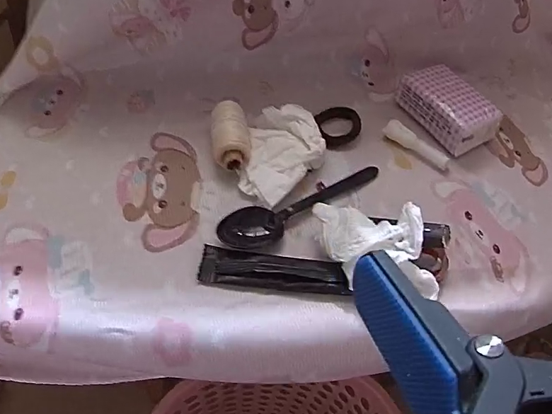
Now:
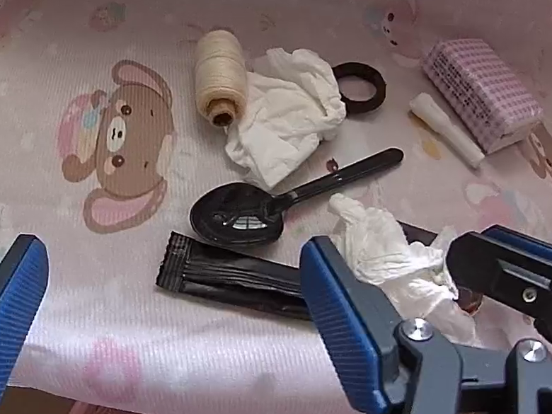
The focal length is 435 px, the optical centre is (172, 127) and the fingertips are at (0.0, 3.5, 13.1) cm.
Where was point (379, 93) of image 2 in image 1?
[355, 127]
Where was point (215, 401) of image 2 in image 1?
[247, 355]
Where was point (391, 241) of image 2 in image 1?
[354, 228]
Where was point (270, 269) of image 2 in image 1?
[276, 260]
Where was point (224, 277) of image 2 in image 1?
[244, 269]
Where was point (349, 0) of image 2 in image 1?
[330, 56]
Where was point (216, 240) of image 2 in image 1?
[236, 245]
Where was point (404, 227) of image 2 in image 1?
[375, 220]
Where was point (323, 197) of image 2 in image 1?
[311, 208]
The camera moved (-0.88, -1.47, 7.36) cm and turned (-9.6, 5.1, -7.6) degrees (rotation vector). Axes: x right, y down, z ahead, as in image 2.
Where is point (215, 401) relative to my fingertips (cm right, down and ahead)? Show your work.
Match in image 1: (247, 355)
Lens distortion: noticeable, but triangulation still works here
Corrected for the turn = (247, 355) rotated by (9.6, -5.1, 7.6) degrees = (180, 272)
Shift in y = 272 - 401 = -129 px
Pixels from centre = 272 - 127 = 145 px
Depth = (focal length * move down - pixels from centre * move ahead) / shift = (435 * (-1.47) - 145 * 7.36) / (-129) = (-639.45 - 1067.2) / (-129) = -1706.65 / (-129) = 13.2 cm
Right of the camera ~ 1.5 cm
Down from the camera ~ 9.7 cm
From the fingertips = (right, down, depth) - fingertips = (1.5, 9.7, 13.2) - (0.0, 3.5, 13.1) = (1.5, 6.2, 0.1) cm
Between the fingers? no
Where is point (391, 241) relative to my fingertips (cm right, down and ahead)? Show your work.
Match in image 1: (354, 228)
Lens distortion: noticeable, but triangulation still works here
Corrected for the turn = (354, 228) rotated by (9.6, -5.1, 7.6) degrees = (297, 171)
Shift in x = 297 - 391 = -94 px
Pixels from centre = 297 - 172 = 125 px
Depth = (focal length * move right - pixels from centre * move ahead) / shift = (435 * (-0.88) - 125 * 7.36) / (-94) = (-382.8 - 920) / (-94) = -1302.8 / (-94) = 13.9 cm
Right of the camera ~ 7.9 cm
Down from the camera ~ 4.1 cm
From the fingertips = (right, down, depth) - fingertips = (7.9, 4.1, 13.9) - (0.0, 3.5, 13.1) = (7.9, 0.6, 0.8) cm
Between the fingers? no
